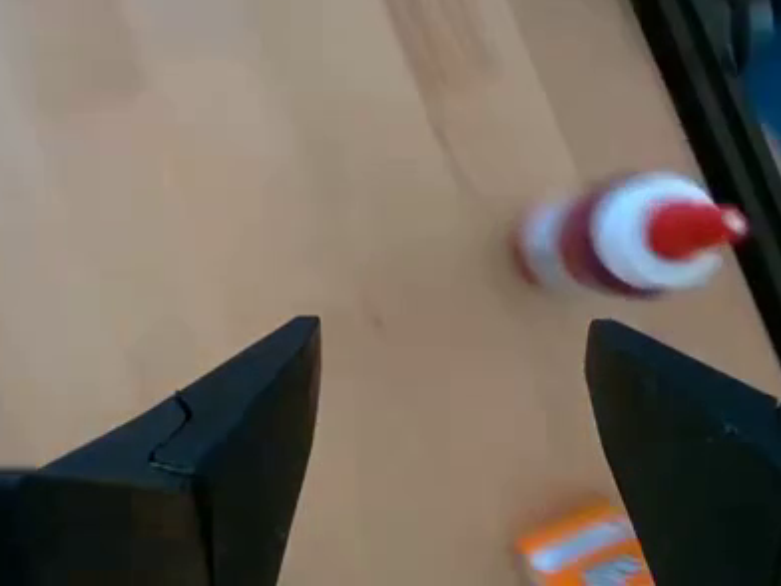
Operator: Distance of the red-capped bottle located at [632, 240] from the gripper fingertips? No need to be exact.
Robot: The separation between the fingertips and the red-capped bottle located at [632, 240] measures 7 cm.
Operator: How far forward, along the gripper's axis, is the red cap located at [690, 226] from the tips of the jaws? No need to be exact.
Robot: The forward offset of the red cap located at [690, 226] from the gripper's fingertips along the gripper's pointing direction is 4 cm.
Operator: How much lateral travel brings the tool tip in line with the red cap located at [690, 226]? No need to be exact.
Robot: The left-right offset of the red cap located at [690, 226] with respect to the end effector is 6 cm right.
